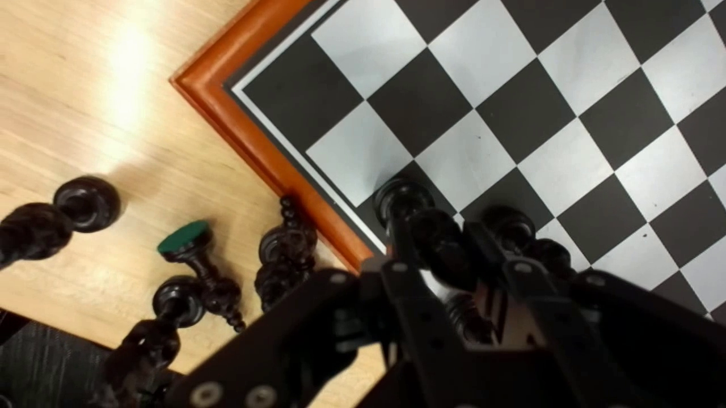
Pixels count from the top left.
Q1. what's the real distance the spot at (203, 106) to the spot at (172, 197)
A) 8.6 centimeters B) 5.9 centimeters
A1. B)

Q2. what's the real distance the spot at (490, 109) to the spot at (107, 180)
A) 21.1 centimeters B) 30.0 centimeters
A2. A)

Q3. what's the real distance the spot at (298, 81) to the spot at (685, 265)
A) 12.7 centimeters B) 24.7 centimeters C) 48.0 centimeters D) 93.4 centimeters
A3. B)

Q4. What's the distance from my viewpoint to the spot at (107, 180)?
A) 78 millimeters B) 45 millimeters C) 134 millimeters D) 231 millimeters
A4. D)

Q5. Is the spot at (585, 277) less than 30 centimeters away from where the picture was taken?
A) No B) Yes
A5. B)

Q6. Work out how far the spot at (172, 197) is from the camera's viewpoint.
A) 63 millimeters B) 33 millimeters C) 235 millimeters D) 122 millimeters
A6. C)

